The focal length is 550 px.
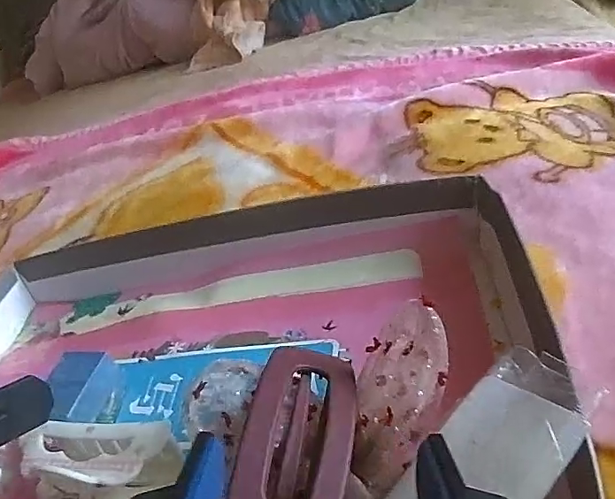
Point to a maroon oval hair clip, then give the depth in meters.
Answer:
(288, 484), 0.146 meters

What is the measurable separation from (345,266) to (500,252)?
3.39 inches

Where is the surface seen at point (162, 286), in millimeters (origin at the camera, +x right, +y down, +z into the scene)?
(-89, 21, 325)

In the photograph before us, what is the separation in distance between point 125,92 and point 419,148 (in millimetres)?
840

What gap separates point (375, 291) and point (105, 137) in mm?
522

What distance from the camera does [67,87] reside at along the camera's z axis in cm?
141.5

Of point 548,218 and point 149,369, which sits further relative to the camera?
point 548,218

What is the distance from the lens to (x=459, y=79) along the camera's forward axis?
553 mm

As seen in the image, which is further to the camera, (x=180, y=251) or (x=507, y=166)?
(x=507, y=166)

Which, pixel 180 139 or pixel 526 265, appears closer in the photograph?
pixel 526 265

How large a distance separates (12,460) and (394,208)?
228 mm

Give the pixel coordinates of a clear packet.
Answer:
[502, 449]

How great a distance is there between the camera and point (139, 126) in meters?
0.66

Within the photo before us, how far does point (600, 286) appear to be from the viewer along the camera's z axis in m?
0.23

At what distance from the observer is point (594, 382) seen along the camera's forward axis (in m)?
0.19

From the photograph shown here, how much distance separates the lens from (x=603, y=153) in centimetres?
35.0

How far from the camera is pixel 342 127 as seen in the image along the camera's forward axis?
0.49m

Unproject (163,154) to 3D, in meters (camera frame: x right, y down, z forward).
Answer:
(-0.146, -0.099, 0.537)

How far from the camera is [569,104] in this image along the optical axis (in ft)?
1.45
